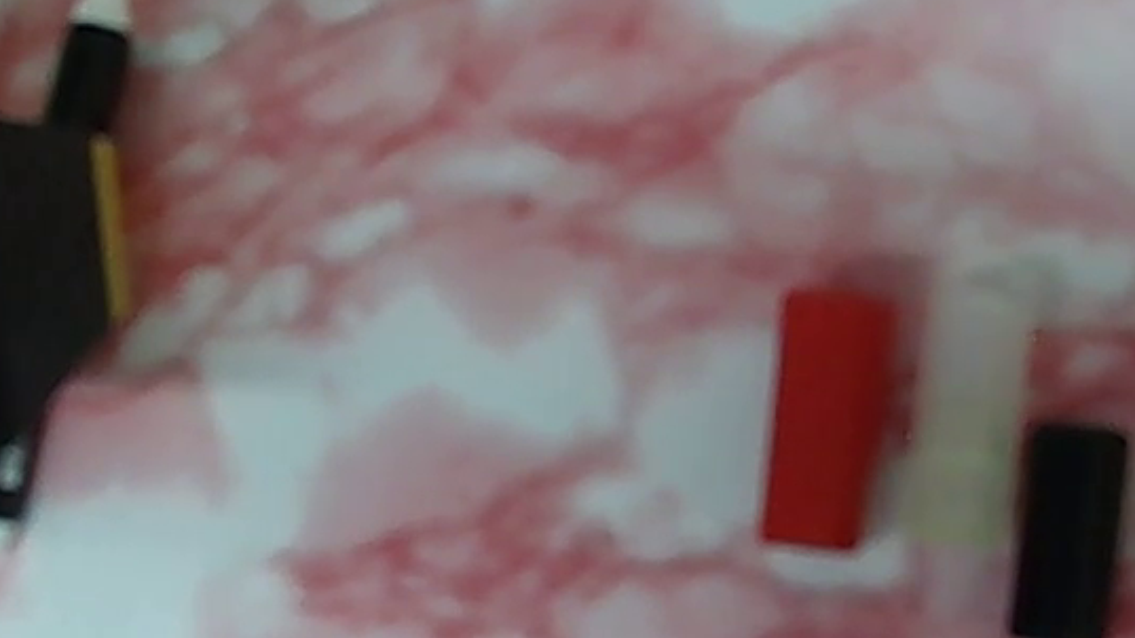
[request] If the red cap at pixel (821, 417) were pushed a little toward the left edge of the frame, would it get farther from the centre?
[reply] No.
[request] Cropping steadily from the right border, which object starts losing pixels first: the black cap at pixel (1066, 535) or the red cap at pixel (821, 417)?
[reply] The black cap.
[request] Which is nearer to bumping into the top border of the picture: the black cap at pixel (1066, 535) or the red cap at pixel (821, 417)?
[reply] The red cap.
